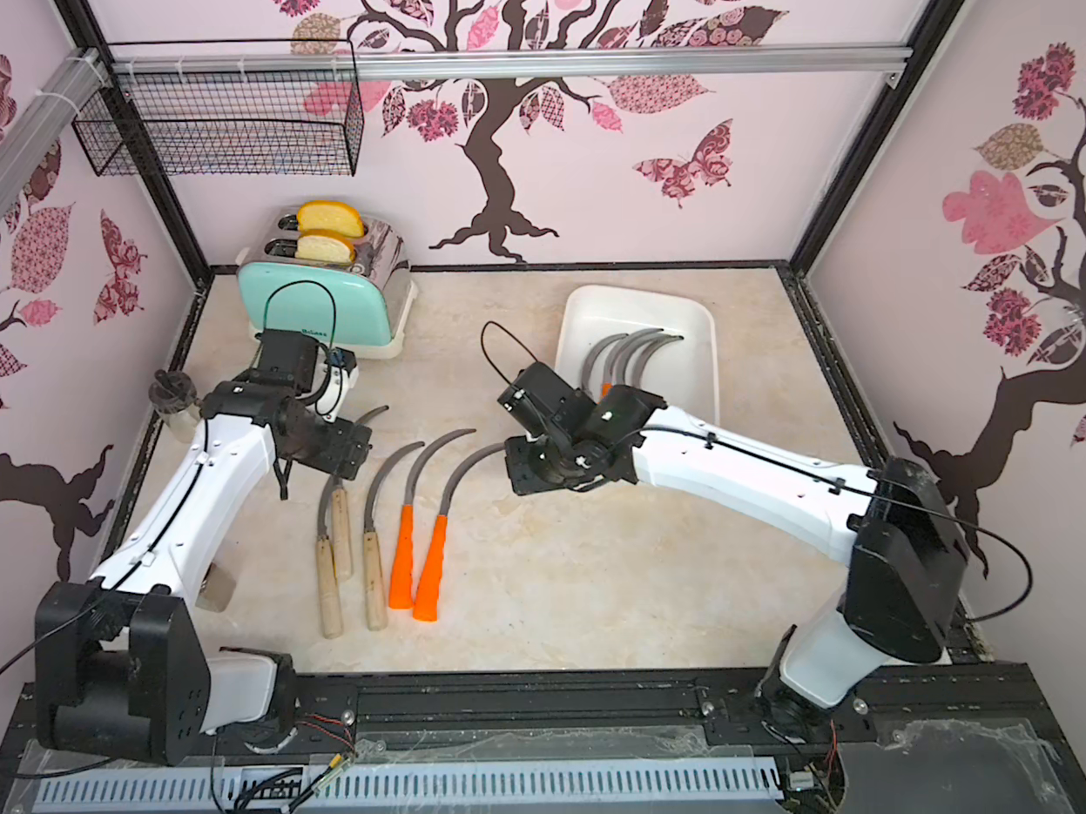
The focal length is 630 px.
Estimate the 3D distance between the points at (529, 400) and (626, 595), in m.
0.380
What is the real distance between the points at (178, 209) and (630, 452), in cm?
94.7
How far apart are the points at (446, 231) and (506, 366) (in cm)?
30.9
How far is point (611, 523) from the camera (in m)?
0.914
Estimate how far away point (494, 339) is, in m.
1.134
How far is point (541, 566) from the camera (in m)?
0.876
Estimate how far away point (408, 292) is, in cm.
115.4
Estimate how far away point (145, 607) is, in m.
0.412
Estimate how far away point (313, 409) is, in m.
0.745
